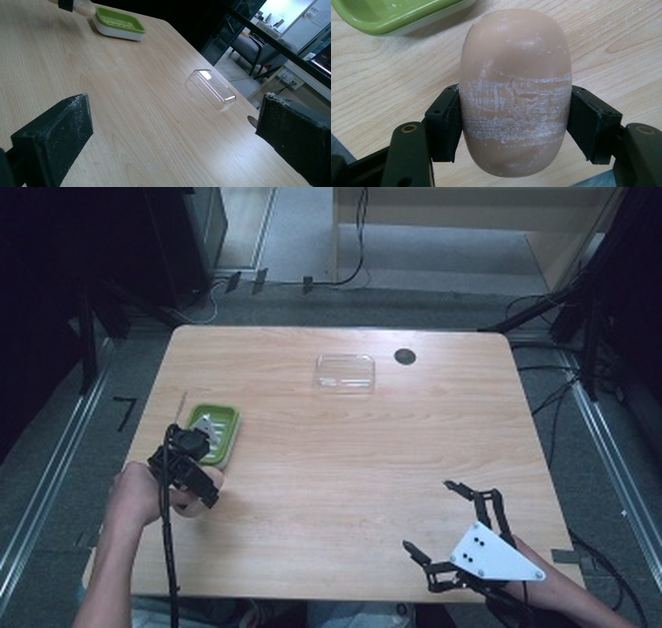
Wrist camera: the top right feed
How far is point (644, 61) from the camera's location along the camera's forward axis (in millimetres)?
148

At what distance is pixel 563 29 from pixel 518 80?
0.099 meters

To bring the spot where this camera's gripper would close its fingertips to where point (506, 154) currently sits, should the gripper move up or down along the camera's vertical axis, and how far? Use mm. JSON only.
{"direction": "down", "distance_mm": 19}

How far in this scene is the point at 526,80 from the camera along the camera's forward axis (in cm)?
6.6

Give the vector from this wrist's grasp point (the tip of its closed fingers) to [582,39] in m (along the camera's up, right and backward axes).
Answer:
(0.053, 0.063, -0.028)

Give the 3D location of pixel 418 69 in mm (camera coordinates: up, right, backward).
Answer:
(21, -68, -147)

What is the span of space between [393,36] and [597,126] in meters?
0.156

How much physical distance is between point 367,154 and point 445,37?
145mm

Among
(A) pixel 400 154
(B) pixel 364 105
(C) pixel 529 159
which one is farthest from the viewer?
(B) pixel 364 105

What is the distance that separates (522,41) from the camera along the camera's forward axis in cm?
6.4

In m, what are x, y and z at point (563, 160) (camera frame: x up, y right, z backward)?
(-0.071, 0.072, -0.179)

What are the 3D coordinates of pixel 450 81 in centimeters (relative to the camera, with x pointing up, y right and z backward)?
(1.0, -4.1, -15.1)

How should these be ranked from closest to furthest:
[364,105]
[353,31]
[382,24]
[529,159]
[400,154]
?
[400,154], [529,159], [382,24], [353,31], [364,105]

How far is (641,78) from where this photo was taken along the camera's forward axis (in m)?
0.153

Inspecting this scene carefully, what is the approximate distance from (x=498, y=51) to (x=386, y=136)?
0.527 ft

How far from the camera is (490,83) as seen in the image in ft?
0.218

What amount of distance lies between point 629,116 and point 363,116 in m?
0.257

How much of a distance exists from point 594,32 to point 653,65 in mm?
64

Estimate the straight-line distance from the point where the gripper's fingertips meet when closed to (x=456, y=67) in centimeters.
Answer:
6.3

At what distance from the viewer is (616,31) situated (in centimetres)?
14.0

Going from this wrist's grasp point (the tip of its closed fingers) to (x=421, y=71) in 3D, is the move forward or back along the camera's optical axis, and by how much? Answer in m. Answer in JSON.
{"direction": "forward", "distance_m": 0.034}

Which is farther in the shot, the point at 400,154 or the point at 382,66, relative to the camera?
the point at 382,66

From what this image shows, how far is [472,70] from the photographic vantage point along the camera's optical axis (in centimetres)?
6.7

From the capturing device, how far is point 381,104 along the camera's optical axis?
0.156 metres

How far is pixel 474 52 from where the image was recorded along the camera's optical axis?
6.7cm

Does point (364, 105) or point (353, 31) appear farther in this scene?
point (364, 105)

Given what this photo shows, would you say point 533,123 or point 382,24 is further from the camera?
point 382,24
